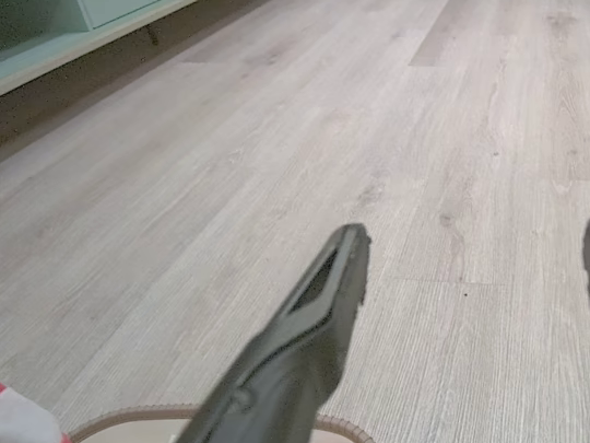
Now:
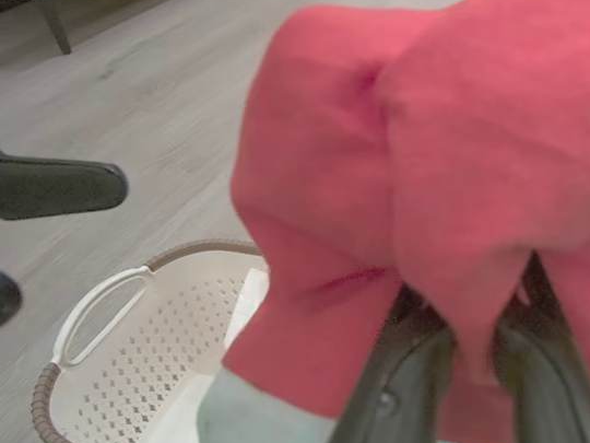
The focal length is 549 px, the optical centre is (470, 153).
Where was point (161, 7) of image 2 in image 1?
[47, 138]
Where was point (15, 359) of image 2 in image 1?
out of view
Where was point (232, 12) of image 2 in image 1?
[129, 132]
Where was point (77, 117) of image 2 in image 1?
out of view
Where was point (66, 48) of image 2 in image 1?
out of view
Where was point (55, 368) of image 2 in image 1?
out of view
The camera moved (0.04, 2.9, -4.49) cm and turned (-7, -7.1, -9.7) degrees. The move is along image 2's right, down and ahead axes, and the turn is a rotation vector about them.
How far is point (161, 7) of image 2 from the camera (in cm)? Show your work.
Match in image 1: (47, 138)
Lens distortion: too large to triangulate
Depth by eye ≈ 148.3 cm
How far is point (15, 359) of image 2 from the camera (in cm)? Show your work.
Match in image 1: out of view, so can't triangulate
Depth by eye ≈ 63.5 cm
